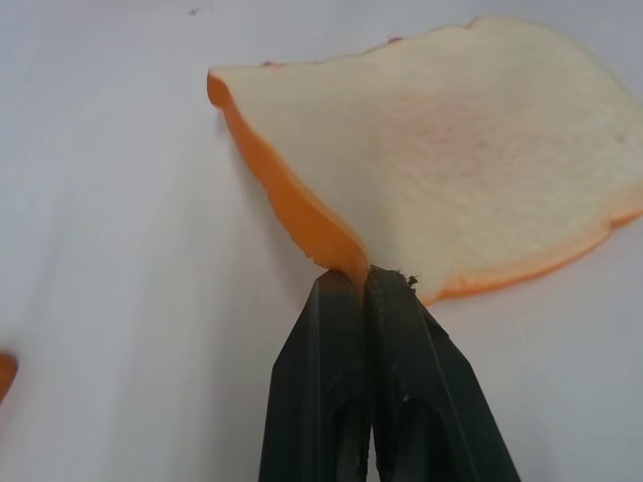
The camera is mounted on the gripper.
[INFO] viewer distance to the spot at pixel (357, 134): 5.1 inches
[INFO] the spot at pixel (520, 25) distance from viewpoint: 6.1 inches
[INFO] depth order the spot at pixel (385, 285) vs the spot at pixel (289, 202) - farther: the spot at pixel (289, 202)
